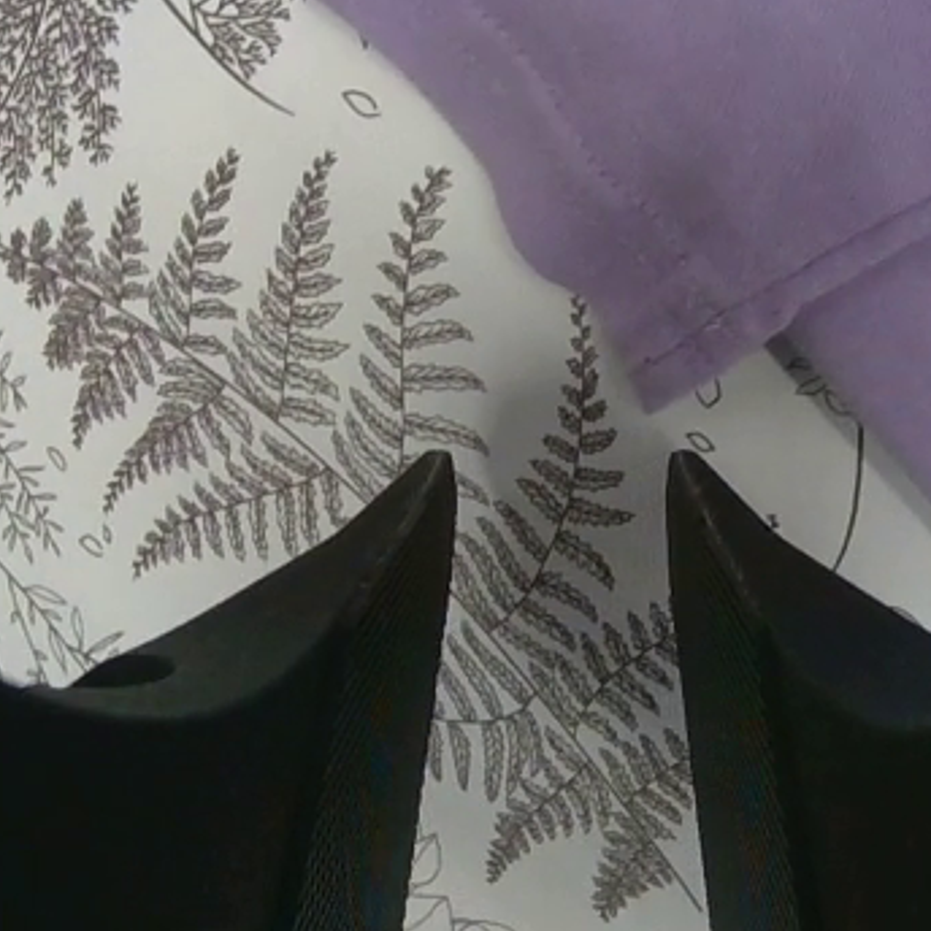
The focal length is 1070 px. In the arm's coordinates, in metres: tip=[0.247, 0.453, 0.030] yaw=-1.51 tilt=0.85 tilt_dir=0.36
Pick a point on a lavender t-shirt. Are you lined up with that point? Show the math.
Lavender t-shirt: at (916, 9)
Spot straight below the gripper: (582, 464)
Offset right in the image ≈ 0.047 m
Offset up in the image ≈ 0.060 m
Image right, in the arm's axes = (cos(yaw), sin(yaw)) = (cos(-1.51), sin(-1.51)) = (0.061, -0.998)
Image up, in the arm's axes = (-sin(yaw), cos(yaw)) = (0.998, 0.061)
Move = offset right · image right + offset up · image up = 0.047 · (0.061, -0.998) + 0.060 · (0.998, 0.061) = (0.063, -0.043) m
Target = tip + move = (0.247, 0.453) + (0.063, -0.043) = (0.310, 0.410) m
Distance to move = √(0.063² + (-0.043)²) = 0.076 m
Lined up (within 0.02 m)? 0.076 ≥ 0.02, so no
